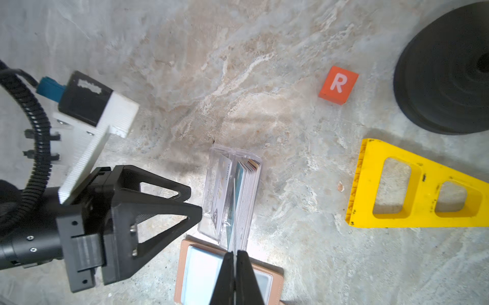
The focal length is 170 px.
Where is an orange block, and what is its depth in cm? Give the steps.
Location: (340, 81)
Opposite edges: (326, 79), (351, 91)
Size in pixels = √((351 − 326)² + (91 − 79)²) = 28 px
Actual size ≈ 3.0 cm
Depth = focal length × actual size / size in pixels = 170 × 3.0 / 28 = 18.2 cm
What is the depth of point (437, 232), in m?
0.192
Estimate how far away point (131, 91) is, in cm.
28.5
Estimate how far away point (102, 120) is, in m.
0.138
